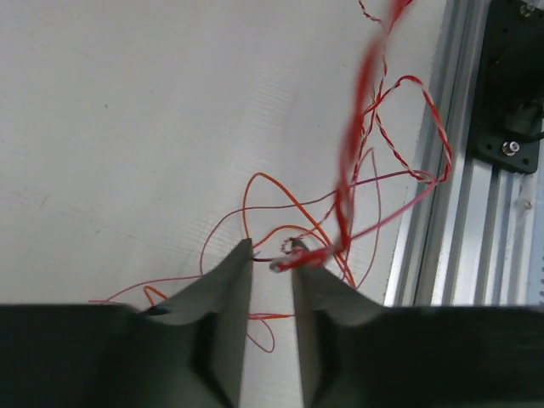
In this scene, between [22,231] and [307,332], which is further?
[22,231]

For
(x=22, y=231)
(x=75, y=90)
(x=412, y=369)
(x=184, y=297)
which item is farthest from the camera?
(x=75, y=90)

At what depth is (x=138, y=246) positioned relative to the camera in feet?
0.79

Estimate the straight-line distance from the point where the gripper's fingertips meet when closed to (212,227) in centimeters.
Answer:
11.3

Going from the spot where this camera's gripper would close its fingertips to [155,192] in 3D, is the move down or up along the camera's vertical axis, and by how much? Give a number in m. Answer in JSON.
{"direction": "up", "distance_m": 0.030}

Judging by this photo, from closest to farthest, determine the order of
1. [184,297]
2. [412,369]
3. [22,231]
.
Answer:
[412,369] → [184,297] → [22,231]

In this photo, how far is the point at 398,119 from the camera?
30.8 cm

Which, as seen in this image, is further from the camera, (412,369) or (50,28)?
(50,28)

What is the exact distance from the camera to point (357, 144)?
0.964 feet

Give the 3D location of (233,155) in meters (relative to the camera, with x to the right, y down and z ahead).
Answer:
(-0.033, -0.043, 0.268)

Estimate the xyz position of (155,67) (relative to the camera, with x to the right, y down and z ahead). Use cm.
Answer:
(-9.8, -11.6, 27.2)

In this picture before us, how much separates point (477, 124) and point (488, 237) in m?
0.11

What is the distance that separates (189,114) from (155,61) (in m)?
0.05

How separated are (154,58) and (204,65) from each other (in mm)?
41

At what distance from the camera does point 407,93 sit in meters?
0.32

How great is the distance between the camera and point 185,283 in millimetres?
241

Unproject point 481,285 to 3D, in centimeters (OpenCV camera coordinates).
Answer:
(17.9, 6.5, 28.5)

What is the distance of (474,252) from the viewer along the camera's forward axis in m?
0.29

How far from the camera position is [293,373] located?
24.2cm

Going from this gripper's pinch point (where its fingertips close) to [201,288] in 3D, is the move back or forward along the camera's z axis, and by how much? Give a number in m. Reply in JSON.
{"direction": "back", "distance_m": 0.059}

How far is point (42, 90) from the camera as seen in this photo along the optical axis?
251mm

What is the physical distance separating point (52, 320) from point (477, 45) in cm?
42.5

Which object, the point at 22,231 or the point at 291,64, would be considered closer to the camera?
the point at 22,231

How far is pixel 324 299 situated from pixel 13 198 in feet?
0.81

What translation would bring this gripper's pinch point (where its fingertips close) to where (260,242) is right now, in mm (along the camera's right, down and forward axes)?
(-9, 9, 108)

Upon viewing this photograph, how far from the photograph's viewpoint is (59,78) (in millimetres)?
255

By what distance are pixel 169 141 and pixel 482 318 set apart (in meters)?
0.26
